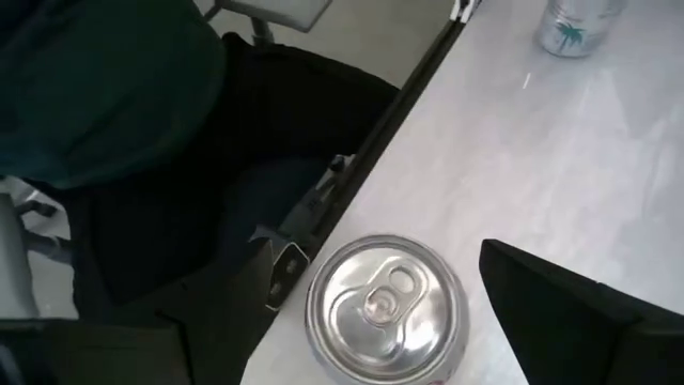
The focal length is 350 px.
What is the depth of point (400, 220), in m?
0.273
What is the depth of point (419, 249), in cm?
24.0
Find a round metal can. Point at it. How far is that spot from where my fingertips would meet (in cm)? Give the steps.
Where the fingertips would meet: pixel (379, 253), depth ≈ 10.9 cm
Round metal can: pixel (388, 324), depth ≈ 22.0 cm
Ahead = object depth − fingertip depth = 22.0 − 10.9 = 11.1 cm
Right of the fingertips ≈ 1.7 cm
Down from the fingertips ≈ 6.4 cm
Distance = √(ahead² + right² + down²) = √(11.1² + 1.7² + 6.4²) = 12.9 cm
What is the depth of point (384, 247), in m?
0.246
